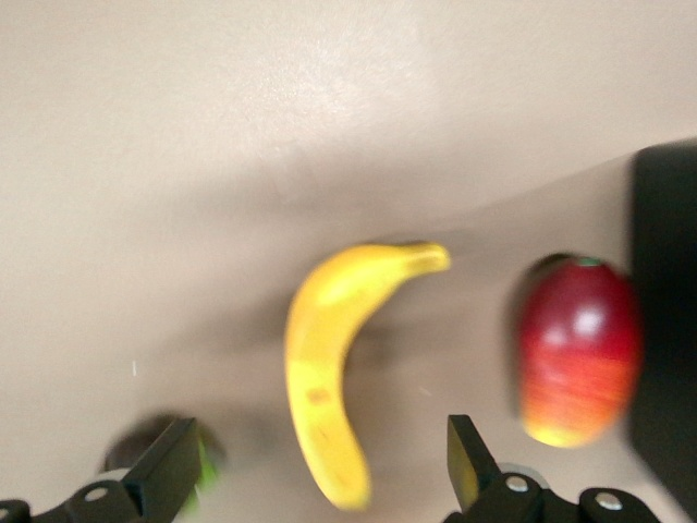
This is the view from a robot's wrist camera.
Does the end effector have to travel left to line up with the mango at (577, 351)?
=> Nope.
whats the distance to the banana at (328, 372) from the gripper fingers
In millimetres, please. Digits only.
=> 78
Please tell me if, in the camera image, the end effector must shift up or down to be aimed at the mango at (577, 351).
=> up
